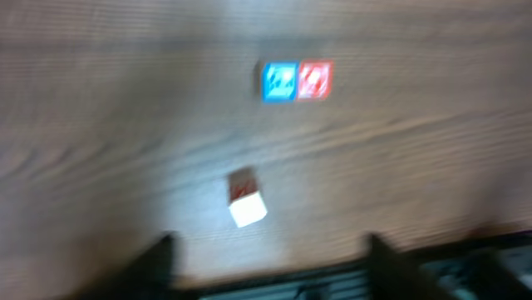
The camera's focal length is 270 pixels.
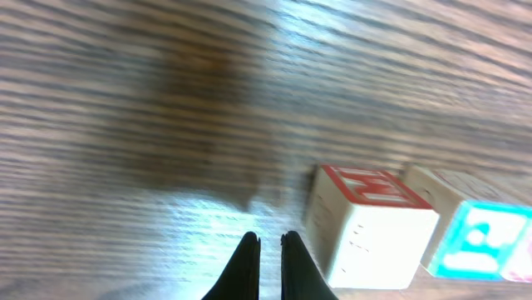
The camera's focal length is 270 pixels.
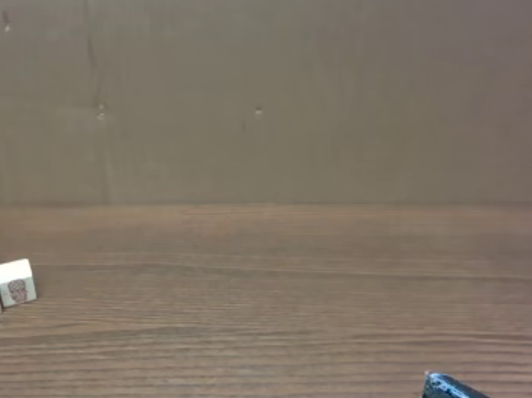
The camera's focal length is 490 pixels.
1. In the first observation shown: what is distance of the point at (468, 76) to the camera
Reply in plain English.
The distance between the lens and the point at (468, 76) is 29.5cm.
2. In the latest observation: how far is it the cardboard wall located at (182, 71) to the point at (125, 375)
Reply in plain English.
The real-world distance between the cardboard wall located at (182, 71) and the point at (125, 375) is approximately 35.9cm.
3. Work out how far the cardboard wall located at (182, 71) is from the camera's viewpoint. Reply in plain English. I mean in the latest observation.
The estimated depth of the cardboard wall located at (182, 71) from the camera is 57.1cm.
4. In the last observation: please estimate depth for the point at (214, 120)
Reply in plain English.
The camera sees the point at (214, 120) at a depth of 59.4cm.
